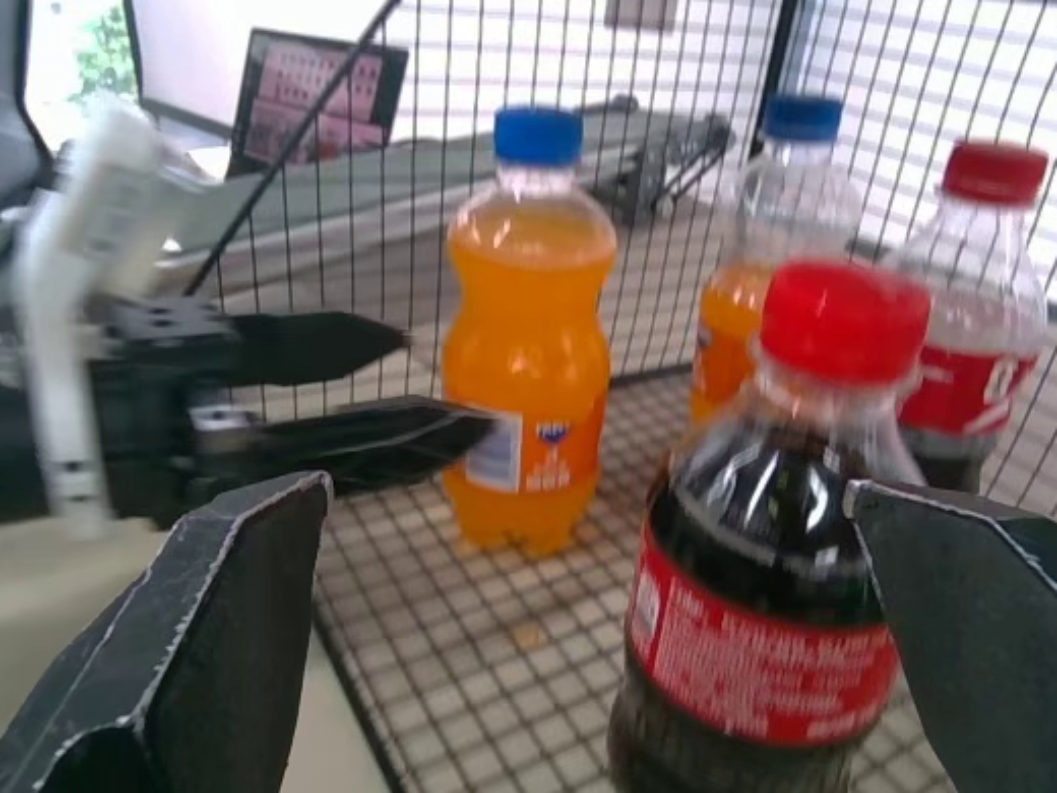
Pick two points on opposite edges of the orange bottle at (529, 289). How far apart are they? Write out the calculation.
Actual span ≈ 15.8 cm
Opposite edges: (520, 545), (536, 108)
Span in the image = sqrt((536 - 520)^2 + (545 - 108)^2) = 437 px
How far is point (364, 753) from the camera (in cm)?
23.6
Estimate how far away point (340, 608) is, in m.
0.281
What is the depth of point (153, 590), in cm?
6.6
